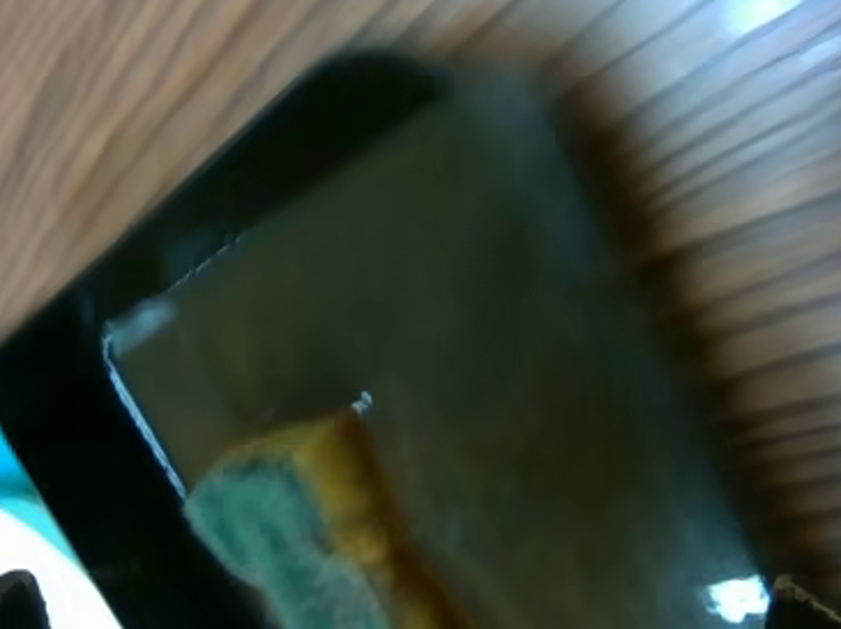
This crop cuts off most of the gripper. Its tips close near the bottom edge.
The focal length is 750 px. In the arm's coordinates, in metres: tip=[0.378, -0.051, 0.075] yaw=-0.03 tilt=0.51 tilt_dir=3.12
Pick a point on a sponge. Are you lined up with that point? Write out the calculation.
Sponge: pixel (342, 574)
Spot straight below the gripper: (588, 369)
Error right in the picture: about -0.051 m
Error up in the picture: about -0.063 m
Picture right, in the arm's axes = (cos(yaw), sin(yaw)) = (cos(-0.03), sin(-0.03)) = (1.000, -0.030)
Picture up, in the arm's axes = (-sin(yaw), cos(yaw)) = (0.030, 1.000)
Move = error right * picture right + error up * picture up = -0.051 * (1.000, -0.030) + (-0.063) * (0.030, 1.000) = (-0.053, -0.061) m
Target = tip + move = (0.378, -0.051) + (-0.053, -0.061) = (0.325, -0.112) m
Distance to move = sqrt((-0.053)^2 + (-0.061)^2) = 0.081 m
Lined up (within 0.02 m)? 0.081 >= 0.02, so no
